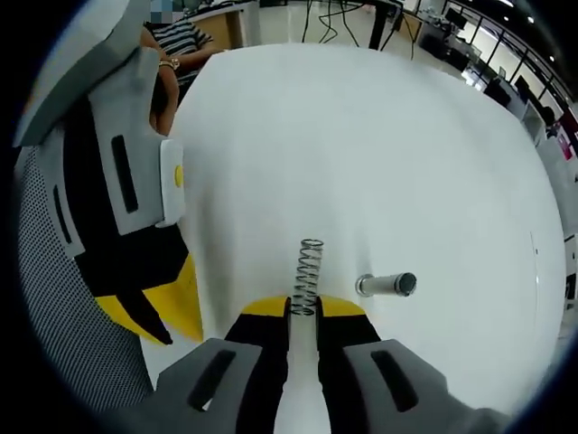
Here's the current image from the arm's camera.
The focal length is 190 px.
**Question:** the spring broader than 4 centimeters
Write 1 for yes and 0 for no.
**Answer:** 0

